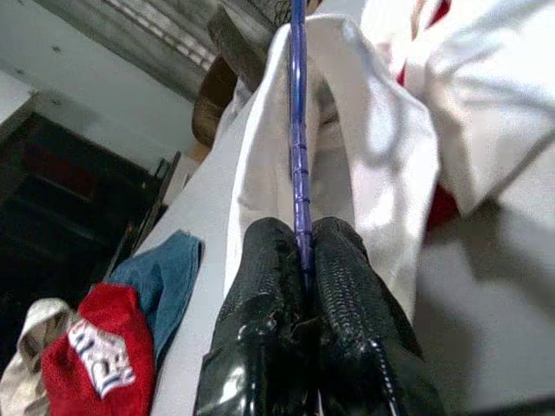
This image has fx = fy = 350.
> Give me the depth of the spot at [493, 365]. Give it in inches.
The spot at [493, 365] sits 5.7in from the camera.
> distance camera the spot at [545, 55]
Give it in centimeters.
The camera is separated from the spot at [545, 55] by 11.2cm.
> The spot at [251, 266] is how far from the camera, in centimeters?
Relative to the camera, the spot at [251, 266] sits at a depth of 7.2cm.
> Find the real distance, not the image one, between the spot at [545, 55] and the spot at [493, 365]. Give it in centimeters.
Straight-line distance, the spot at [545, 55] to the spot at [493, 365]: 12.1cm.
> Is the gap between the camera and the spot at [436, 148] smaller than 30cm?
yes
